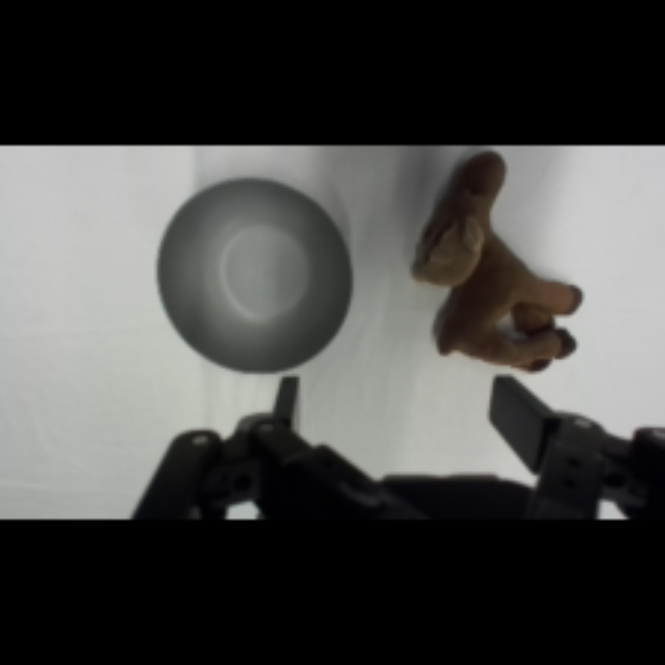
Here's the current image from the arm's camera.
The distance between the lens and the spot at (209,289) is 36.8 centimeters.
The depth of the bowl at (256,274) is 37.6 centimeters.
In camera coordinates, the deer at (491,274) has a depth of 32.8 centimeters.
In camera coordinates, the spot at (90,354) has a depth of 40.8 centimeters.
